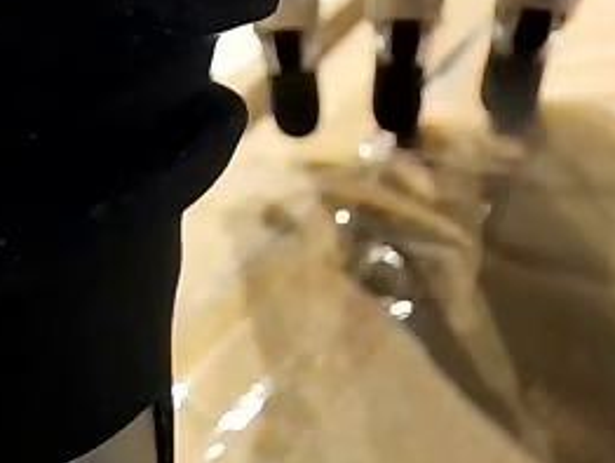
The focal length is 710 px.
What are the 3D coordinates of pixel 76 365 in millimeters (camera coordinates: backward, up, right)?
(-67, -12, -22)

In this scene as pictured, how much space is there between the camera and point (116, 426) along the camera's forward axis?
2.78 inches

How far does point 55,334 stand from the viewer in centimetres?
6.4

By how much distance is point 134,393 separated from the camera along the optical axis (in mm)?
71

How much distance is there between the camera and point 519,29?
0.142 m

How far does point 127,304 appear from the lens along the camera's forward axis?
68 mm

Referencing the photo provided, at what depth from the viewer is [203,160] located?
69 millimetres

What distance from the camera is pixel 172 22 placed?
0.059 m

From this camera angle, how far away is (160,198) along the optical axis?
2.59 inches

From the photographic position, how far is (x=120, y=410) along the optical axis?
2.77 inches

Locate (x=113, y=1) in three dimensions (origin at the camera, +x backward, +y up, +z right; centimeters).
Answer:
(-5.4, 1.8, -1.5)

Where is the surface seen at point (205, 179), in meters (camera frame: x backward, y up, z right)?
(-0.071, 0.005, -0.010)
